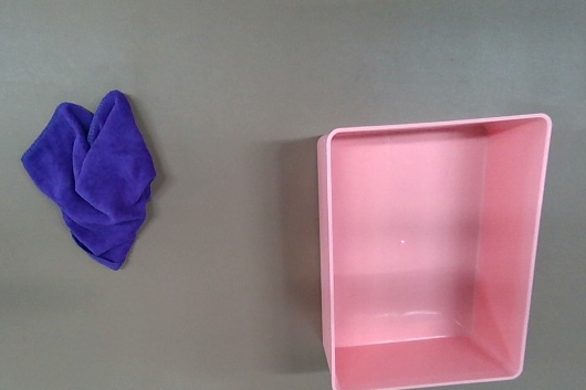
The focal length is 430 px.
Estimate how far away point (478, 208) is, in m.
0.57
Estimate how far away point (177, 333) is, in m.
0.61
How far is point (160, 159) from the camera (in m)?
0.55
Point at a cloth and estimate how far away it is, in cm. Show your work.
Position in the image: (90, 161)
Opposite edges: (57, 108), (141, 226)
Span in the image = √((141 − 57)² + (226 − 108)²) = 145 px
Physical span ≈ 17.4 cm
Distance from the camera = focal length × physical span / span in the image = 430 × 17.4 / 145 = 51.6 cm
